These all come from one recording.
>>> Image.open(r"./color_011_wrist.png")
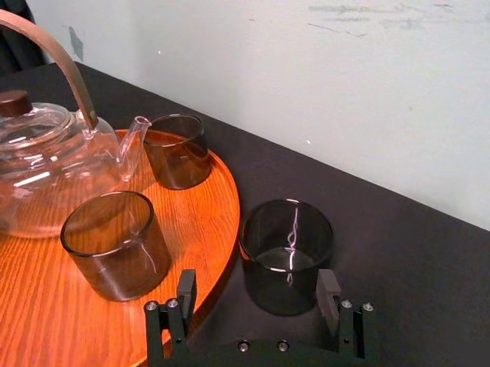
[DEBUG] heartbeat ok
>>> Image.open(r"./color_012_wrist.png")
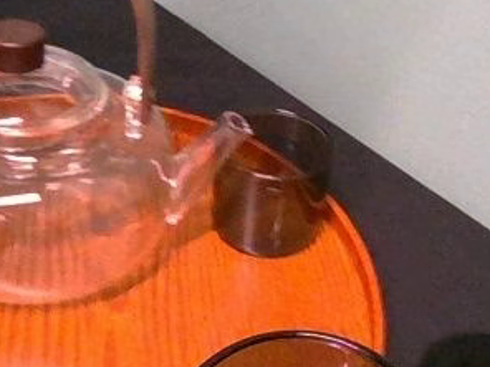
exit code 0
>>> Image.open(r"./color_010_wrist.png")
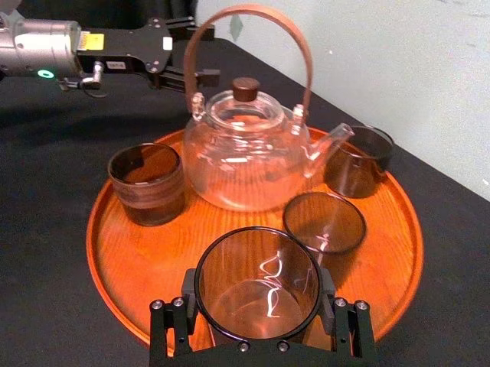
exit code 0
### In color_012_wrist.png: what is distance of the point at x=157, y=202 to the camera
roughly 13.2 inches

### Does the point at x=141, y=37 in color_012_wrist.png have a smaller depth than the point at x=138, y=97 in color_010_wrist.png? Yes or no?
yes

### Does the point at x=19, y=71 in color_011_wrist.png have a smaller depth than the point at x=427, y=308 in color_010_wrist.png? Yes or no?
no

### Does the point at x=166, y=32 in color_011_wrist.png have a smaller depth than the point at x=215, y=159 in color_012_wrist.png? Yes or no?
no

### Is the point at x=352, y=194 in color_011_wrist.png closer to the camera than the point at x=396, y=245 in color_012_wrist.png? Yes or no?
yes

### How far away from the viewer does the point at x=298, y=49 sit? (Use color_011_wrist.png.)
roughly 12.8 inches

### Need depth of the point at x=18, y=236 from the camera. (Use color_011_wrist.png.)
roughly 10.8 inches

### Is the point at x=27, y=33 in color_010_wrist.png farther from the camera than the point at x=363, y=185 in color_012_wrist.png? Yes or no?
no

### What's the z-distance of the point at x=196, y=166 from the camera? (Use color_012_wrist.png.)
roughly 13.4 inches

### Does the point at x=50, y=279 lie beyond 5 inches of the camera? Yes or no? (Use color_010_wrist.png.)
yes

